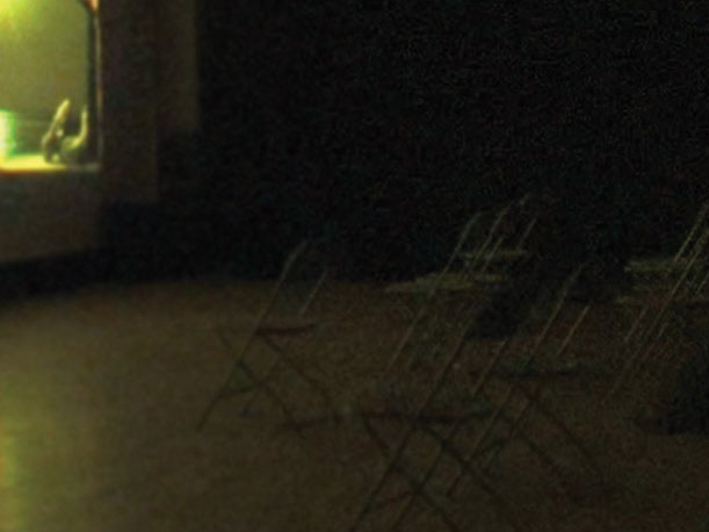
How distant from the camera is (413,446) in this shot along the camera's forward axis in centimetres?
698

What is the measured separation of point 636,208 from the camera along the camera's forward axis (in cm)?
1285

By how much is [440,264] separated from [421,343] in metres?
4.06

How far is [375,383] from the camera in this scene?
8.47 m

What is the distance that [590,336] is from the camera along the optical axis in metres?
9.73

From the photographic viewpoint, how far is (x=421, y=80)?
13354mm

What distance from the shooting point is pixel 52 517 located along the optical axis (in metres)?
5.82

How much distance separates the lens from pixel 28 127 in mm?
12200

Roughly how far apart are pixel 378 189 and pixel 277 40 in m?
1.27

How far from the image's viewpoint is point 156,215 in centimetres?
1318

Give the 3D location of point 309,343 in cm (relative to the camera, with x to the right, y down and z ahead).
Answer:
(-23, 39, 996)

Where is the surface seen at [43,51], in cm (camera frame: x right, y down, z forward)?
(-194, -133, 1226)

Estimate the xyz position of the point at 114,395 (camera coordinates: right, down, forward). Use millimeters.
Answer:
(-1015, 545, 8359)

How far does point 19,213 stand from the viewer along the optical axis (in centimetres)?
1218
